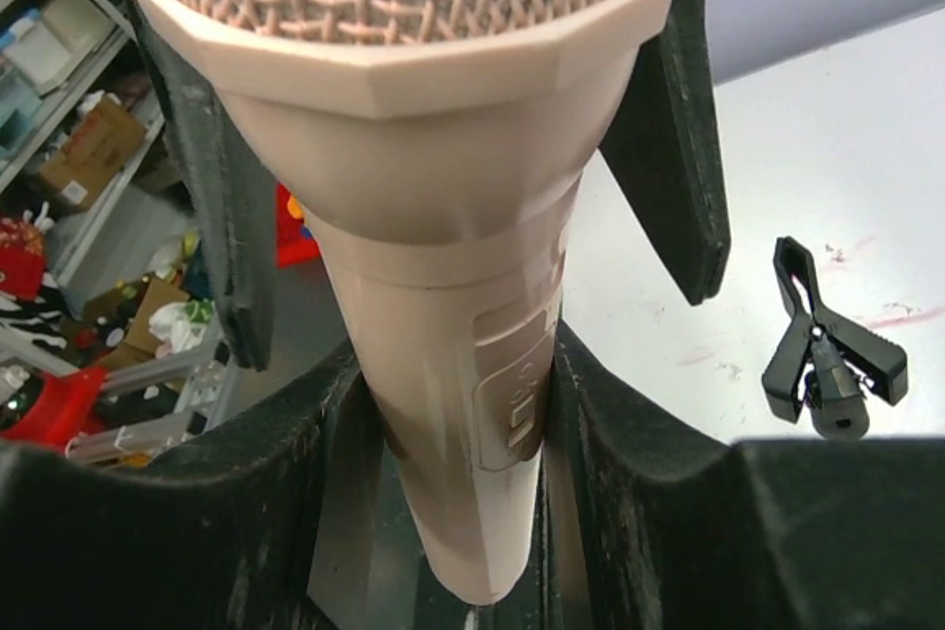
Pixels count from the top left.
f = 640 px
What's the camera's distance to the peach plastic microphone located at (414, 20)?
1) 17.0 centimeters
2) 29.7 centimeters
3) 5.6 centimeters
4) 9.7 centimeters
3
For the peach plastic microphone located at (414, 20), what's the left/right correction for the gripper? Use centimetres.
Left 0.1 centimeters
